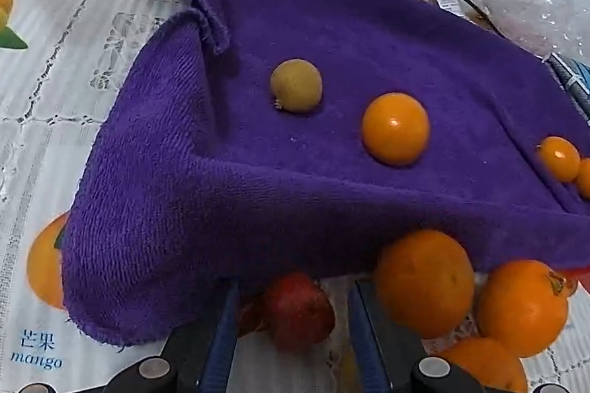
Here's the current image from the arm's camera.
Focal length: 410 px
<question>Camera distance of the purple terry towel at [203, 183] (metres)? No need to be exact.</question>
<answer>about 0.11 m</answer>
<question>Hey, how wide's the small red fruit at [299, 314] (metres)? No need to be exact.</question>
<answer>about 0.02 m</answer>
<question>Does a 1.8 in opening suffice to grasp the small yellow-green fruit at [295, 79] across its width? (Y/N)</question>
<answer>Y</answer>
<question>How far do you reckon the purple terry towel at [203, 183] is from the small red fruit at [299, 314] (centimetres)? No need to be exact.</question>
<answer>about 5 cm</answer>
